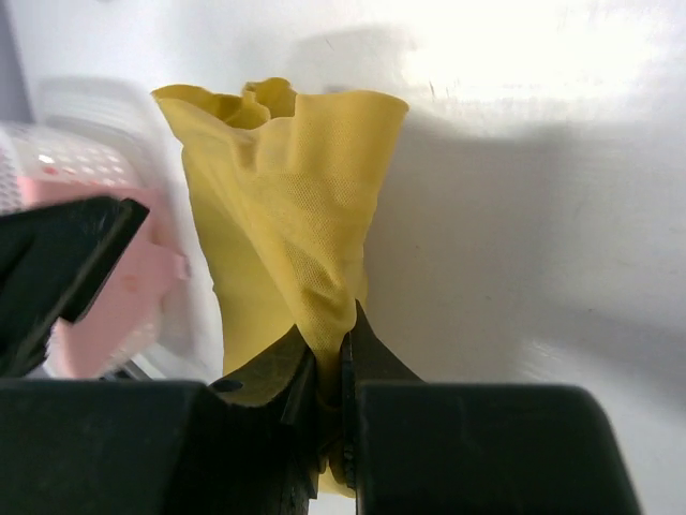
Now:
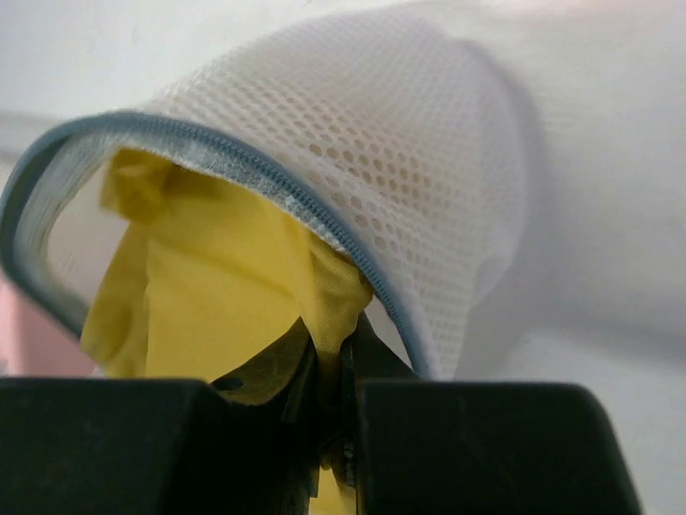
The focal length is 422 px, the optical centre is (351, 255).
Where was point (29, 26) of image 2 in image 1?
out of view
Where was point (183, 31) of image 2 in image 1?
out of view
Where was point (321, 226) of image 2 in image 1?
moved
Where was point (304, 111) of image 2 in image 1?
moved
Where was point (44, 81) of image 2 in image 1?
[75, 31]
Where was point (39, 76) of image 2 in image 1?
[70, 28]
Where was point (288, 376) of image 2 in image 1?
on the gripper
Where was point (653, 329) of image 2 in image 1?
out of view
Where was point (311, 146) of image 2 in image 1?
moved
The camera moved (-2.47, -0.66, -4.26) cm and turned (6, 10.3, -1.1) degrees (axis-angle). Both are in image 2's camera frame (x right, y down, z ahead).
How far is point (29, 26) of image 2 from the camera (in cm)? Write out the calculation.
Same point in image 1: out of view, so can't triangulate
Depth ≈ 38.6 cm
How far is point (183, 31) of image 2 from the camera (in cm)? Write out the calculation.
Same point in image 1: out of view, so can't triangulate
Depth ≈ 27.5 cm
